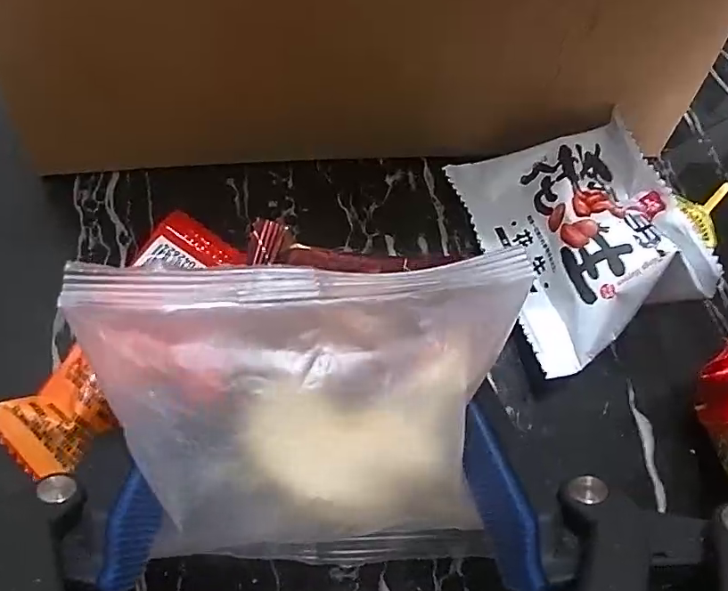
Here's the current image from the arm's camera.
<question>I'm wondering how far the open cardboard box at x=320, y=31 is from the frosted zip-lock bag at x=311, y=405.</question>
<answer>About 8.7 cm</answer>
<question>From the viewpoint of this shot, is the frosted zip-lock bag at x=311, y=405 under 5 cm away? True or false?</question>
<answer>False</answer>
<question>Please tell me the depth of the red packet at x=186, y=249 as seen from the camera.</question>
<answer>About 13.9 cm</answer>
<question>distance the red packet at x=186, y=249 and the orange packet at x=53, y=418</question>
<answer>About 5.7 cm</answer>
